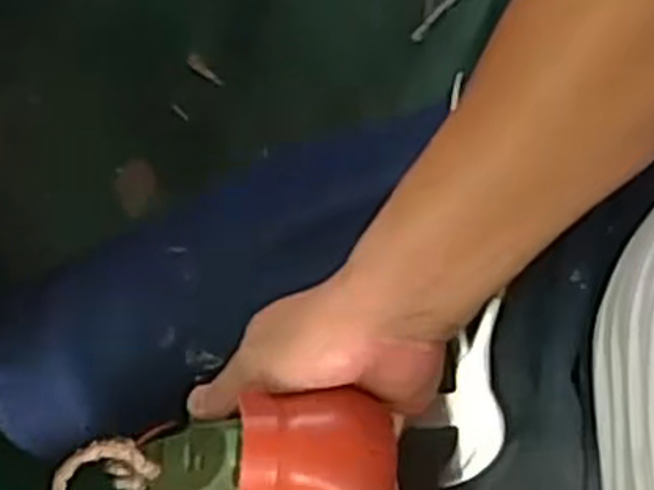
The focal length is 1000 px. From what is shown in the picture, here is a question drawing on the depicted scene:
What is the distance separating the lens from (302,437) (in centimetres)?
42.8

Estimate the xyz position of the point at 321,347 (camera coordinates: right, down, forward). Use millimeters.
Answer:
(-3, 45, 439)

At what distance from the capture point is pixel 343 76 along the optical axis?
116.3 cm

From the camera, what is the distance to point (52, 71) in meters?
1.14

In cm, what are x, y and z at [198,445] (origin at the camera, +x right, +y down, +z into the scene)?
(-5.8, 9.1, 44.7)

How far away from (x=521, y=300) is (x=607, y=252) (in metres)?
0.05

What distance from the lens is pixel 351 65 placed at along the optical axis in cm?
116.4

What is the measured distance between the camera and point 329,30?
1.18m

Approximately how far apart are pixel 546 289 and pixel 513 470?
8.5 cm

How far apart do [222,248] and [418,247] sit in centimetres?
13.3

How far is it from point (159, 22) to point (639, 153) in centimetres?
85.1

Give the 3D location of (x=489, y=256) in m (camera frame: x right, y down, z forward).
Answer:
(0.069, 0.006, 0.433)

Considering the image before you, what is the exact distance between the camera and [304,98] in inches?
45.57

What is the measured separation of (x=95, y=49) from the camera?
3.813 ft

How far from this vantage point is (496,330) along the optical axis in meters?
0.48

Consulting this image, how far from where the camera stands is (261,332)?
45.8cm
